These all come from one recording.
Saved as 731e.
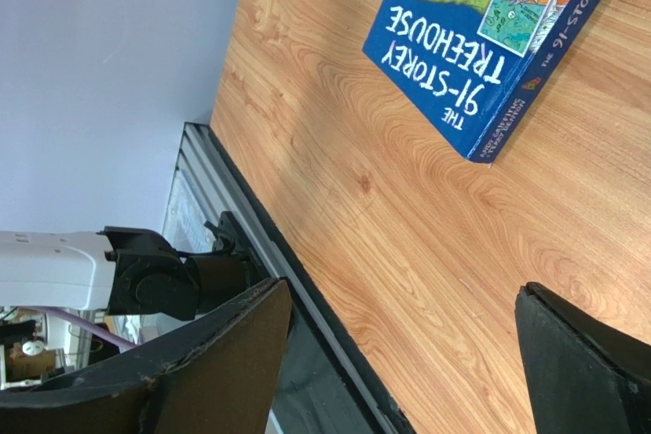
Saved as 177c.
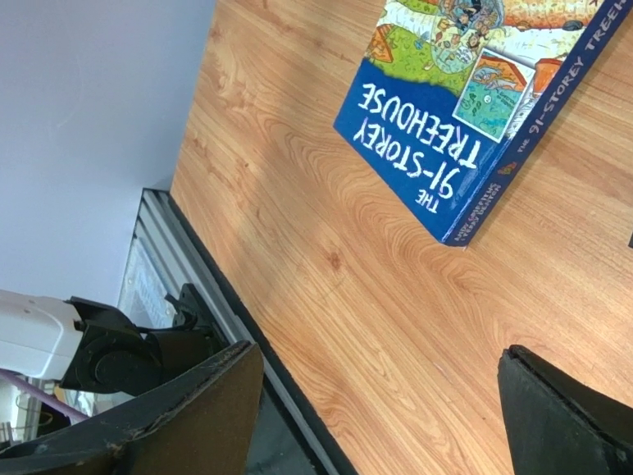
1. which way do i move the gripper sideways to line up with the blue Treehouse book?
Right.
